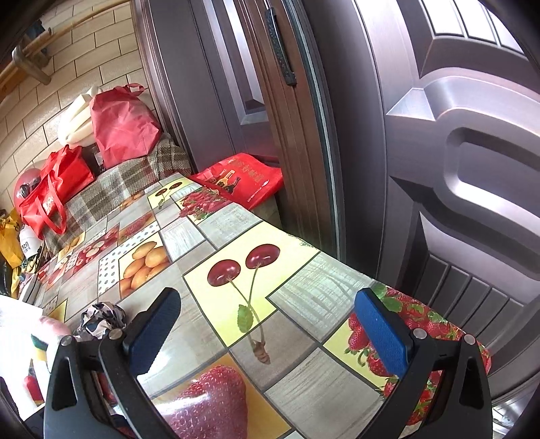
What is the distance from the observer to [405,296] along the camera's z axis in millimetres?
133

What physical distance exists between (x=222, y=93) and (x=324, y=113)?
58.4 centimetres

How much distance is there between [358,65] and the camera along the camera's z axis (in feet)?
0.827

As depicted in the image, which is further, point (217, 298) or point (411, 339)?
point (217, 298)

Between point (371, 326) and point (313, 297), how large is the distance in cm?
8.9

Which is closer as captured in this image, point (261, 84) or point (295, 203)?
point (261, 84)

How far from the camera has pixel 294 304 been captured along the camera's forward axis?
0.549 feet

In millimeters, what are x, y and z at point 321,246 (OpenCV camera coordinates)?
(114, 36, 433)

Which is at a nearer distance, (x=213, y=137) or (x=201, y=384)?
(x=201, y=384)

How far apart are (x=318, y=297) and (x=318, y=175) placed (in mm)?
226

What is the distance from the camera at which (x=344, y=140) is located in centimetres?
37.7

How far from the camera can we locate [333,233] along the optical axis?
384 mm

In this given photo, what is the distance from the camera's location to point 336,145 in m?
0.309

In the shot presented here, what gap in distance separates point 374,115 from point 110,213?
76.2 centimetres

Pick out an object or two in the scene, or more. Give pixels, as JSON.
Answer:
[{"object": "brown door", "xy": [439, 135]}]

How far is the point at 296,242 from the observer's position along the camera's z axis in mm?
226

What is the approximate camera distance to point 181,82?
59.4 cm

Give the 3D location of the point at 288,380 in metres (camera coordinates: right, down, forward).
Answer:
(0.014, 0.106, 0.116)
